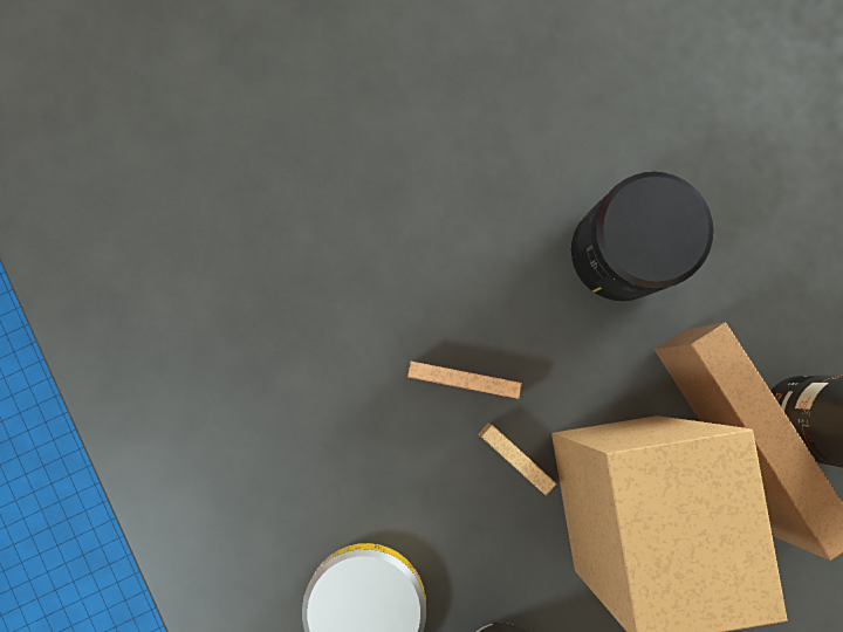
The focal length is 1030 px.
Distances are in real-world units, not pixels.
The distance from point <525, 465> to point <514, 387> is 0.053 metres.
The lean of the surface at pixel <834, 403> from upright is 30°.
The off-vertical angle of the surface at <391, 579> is 90°.
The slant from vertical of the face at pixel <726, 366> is 90°.
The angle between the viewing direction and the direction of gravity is 4°.
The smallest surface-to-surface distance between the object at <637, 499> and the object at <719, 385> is 0.024 metres.
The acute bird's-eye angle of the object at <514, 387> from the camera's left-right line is 11°.
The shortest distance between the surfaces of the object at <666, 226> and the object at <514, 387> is 0.086 metres.
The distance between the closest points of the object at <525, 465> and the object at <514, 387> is 0.021 metres.
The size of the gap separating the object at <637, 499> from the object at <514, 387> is 0.037 metres.
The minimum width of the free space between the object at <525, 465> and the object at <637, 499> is 0.007 metres.
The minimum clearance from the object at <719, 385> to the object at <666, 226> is 0.036 metres.
